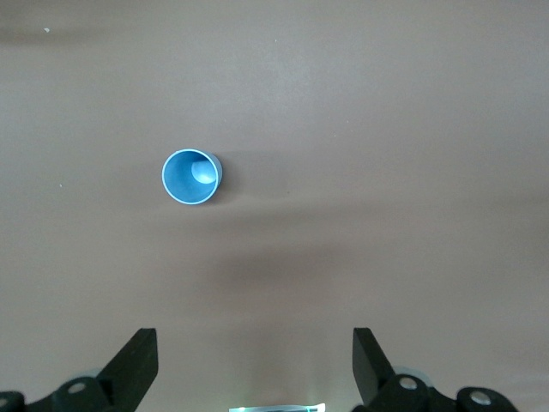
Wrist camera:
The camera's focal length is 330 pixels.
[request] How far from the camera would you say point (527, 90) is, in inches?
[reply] around 22in
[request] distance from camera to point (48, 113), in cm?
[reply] around 55cm
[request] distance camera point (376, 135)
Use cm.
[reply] around 56cm
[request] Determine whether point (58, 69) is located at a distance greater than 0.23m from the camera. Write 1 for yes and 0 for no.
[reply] 1
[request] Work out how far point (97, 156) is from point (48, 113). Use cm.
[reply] around 10cm
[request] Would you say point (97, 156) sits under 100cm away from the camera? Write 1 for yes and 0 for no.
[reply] 1
